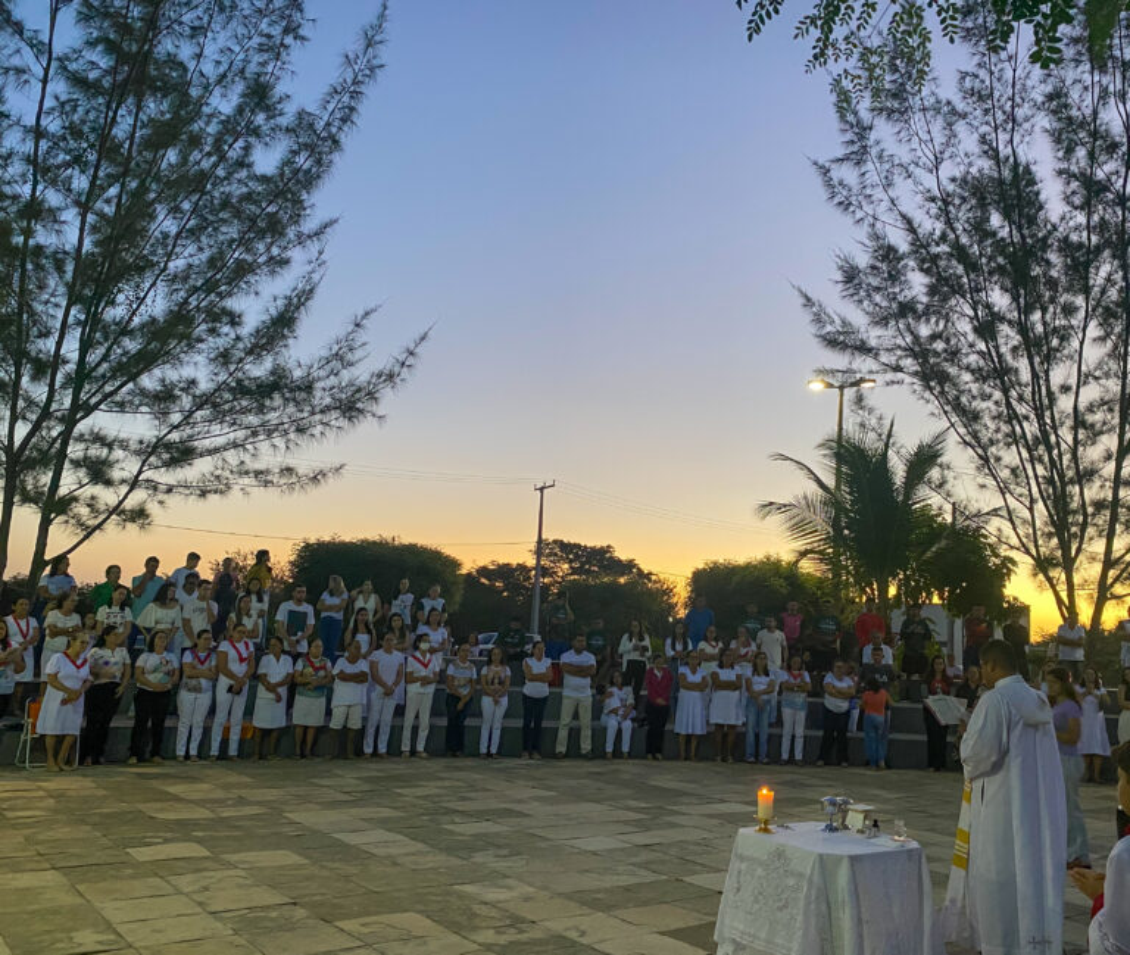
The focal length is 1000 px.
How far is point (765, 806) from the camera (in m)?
4.95
